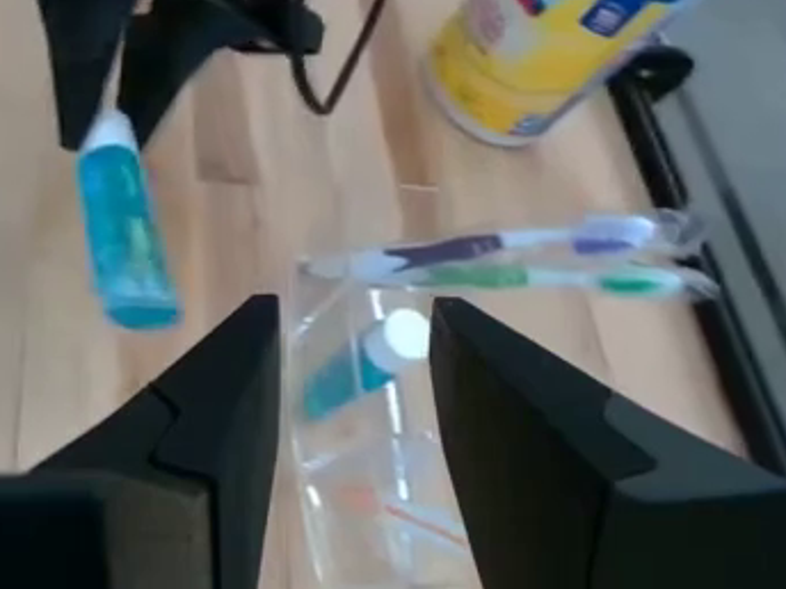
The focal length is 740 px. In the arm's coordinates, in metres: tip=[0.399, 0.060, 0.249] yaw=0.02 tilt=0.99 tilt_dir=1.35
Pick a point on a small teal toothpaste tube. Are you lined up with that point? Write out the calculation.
Small teal toothpaste tube: at (131, 279)
Going straight down, the gripper lands at: (97, 559)
Error right in the picture ~ -0.017 m (measured in the arm's xy plane; from this camera angle, the point appears right of the landing spot)
Error up in the picture ~ 0.069 m
Picture right, in the arm's axes = (cos(yaw), sin(yaw)) = (cos(0.02), sin(0.02)) = (1.000, 0.020)
Picture up, in the arm's axes = (-sin(yaw), cos(yaw)) = (-0.020, 1.000)
Move = error right * picture right + error up * picture up = -0.017 * (1.000, 0.020) + 0.069 * (-0.020, 1.000) = (-0.018, 0.069) m
Target = tip + move = (0.399, 0.060) + (-0.018, 0.069) = (0.381, 0.129) m
Distance to move = sqrt((-0.018)**2 + 0.069**2) = 0.071 m
Lined up (within 0.02 m)? 0.071 >= 0.02, so no
